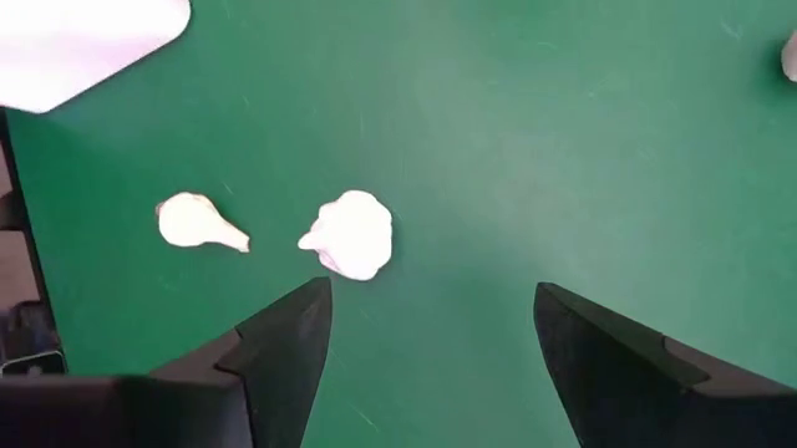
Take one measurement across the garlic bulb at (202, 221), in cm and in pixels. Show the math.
Physical size ≈ 3.5 cm
Opposite edges: (200, 244), (205, 197)
Size in pixels = √((205 − 200)² + (244 − 197)²) = 47 px
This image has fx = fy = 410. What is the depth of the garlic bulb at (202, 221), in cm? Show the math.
Distance = focal length × physical size ÷ size in pixels = 410 × 3.5 ÷ 47 = 30.5 cm
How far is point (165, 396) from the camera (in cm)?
4.1
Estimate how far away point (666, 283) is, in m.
0.256
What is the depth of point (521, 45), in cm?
28.4
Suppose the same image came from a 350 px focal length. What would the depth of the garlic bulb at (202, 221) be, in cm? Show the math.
Distance = focal length × physical size ÷ size in pixels = 350 × 3.5 ÷ 47 = 26.1 cm
